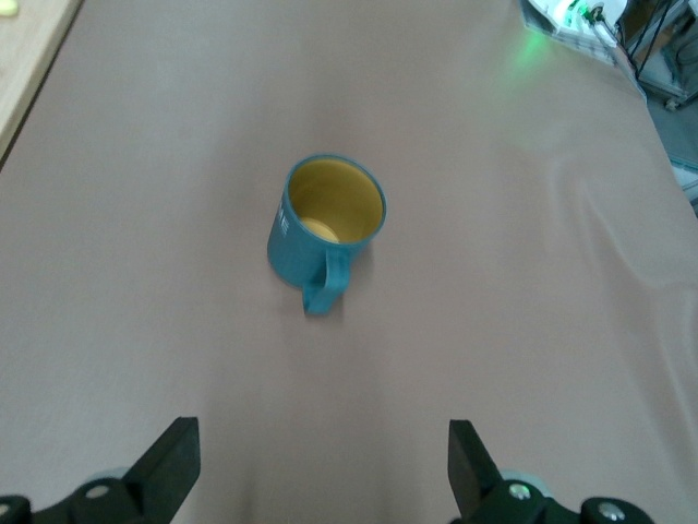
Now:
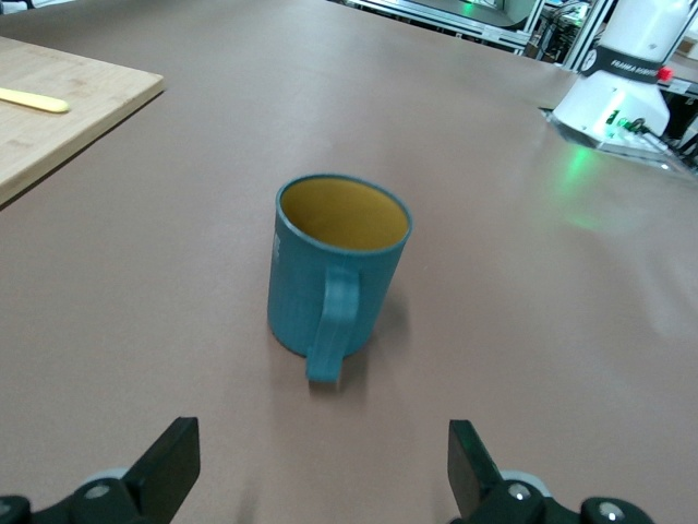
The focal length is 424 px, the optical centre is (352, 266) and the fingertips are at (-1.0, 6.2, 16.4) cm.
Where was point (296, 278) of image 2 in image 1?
[300, 250]
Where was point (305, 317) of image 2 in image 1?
[304, 270]
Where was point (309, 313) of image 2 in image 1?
[307, 269]
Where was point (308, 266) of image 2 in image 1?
[311, 247]
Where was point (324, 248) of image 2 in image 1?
[326, 243]
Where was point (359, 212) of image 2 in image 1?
[344, 186]
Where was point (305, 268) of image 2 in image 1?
[309, 247]
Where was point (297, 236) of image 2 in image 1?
[304, 230]
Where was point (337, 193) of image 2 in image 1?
[329, 170]
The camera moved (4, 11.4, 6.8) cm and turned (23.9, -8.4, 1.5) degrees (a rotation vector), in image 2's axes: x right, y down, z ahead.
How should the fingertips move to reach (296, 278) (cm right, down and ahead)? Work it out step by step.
Same point in image 1: (300, 250)
Lens distortion: small
Without the rotation = (300, 250) rotated by (-23.9, 8.4, -1.5) degrees = (364, 435)
Shift in y = 435 - 278 = 157 px
Pixels from centre = 435 - 266 = 169 px
Depth = (focal length * move down - pixels from centre * move ahead) / shift = (424 * 11.4 - 169 * 6.8) / 157 = (4833.6 - 1149.2) / 157 = 3684.4 / 157 = 23.5 cm
Right of the camera = (x - centre x) * depth / focal length = (296 - 352) * 23.5 / 424 = -3.1 cm
Down from the camera = (y - centre y) * depth / focal length = (278 - 266) * 23.5 / 424 = 0.7 cm
Offset = (right, down, depth) - fingertips = (-3.1, 0.7, 23.5) - (-1.0, 6.2, 16.4) = (-2.1, -5.5, 7.1) cm
Between the fingers? no
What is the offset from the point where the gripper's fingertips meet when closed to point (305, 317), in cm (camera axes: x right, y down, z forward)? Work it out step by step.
Same point in image 1: (304, 270)
Lens distortion: small
Without the rotation = (304, 270) rotated by (-23.9, 8.4, -1.5) degrees = (368, 459)
Shift in y = 459 - 317 = 142 px
Pixels from centre = 459 - 266 = 193 px
Depth = (focal length * move down - pixels from centre * move ahead) / shift = (424 * 11.4 - 193 * 6.8) / 142 = (4833.6 - 1312.4) / 142 = 3521.2 / 142 = 24.8 cm
Right of the camera = (x - centre x) * depth / focal length = (305 - 352) * 24.8 / 424 = -2.7 cm
Down from the camera = (y - centre y) * depth / focal length = (317 - 266) * 24.8 / 424 = 3.0 cm
Offset = (right, down, depth) - fingertips = (-2.7, 3.0, 24.8) - (-1.0, 6.2, 16.4) = (-1.7, -3.2, 8.4) cm
Between the fingers? no
